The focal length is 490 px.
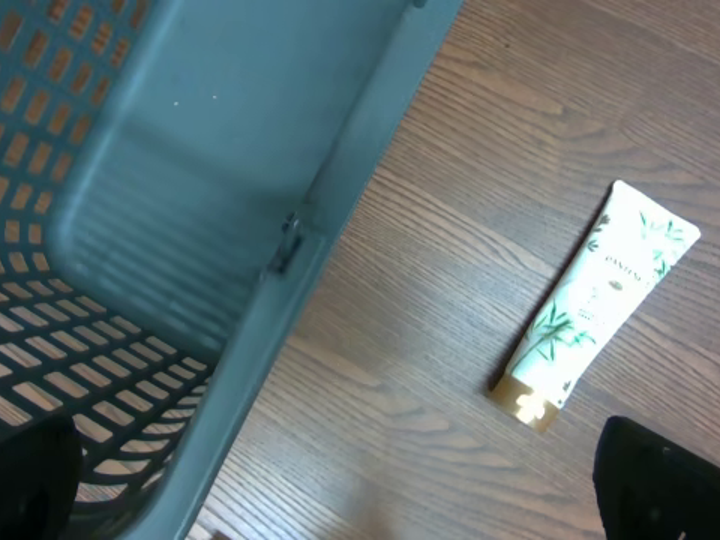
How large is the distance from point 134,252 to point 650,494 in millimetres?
450

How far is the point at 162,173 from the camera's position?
1.460ft

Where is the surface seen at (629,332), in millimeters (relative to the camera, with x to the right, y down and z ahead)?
(225, 52, 420)

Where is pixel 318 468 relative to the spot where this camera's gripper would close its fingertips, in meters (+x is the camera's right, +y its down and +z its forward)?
(-0.031, 0.144, 0.338)

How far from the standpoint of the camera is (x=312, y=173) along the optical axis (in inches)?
17.19

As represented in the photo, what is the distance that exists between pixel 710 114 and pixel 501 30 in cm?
18.7

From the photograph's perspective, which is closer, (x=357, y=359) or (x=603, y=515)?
(x=603, y=515)

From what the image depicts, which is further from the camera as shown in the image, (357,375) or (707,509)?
(357,375)

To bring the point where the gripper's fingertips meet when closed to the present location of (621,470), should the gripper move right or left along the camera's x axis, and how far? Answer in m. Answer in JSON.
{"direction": "right", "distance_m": 0.052}

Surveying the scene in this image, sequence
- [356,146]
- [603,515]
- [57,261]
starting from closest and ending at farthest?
[603,515] → [356,146] → [57,261]

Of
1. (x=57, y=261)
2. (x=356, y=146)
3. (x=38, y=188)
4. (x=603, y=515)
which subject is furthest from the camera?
(x=57, y=261)

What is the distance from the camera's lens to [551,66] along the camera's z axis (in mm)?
432

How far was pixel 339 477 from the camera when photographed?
1.415ft

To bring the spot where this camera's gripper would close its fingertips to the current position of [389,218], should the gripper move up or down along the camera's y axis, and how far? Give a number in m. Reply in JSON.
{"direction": "up", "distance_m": 0.080}

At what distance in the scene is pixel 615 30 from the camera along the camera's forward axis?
1.409 feet

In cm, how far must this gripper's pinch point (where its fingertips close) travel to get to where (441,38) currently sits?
12.9

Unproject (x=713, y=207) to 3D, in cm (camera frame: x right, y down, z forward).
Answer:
(29.3, -5.2, 41.9)

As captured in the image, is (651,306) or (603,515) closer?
(603,515)

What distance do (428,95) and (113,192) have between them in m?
0.305

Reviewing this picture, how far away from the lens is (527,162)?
1.410 feet

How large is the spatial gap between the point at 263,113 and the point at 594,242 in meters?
0.309

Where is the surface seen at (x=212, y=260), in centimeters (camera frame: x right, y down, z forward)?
(-13.6, -0.9, 43.9)

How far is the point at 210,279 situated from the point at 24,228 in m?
0.169

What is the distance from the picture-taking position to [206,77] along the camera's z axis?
1.460 feet

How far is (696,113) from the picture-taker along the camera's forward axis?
423mm

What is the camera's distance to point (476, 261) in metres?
0.429

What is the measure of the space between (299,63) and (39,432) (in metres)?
0.421
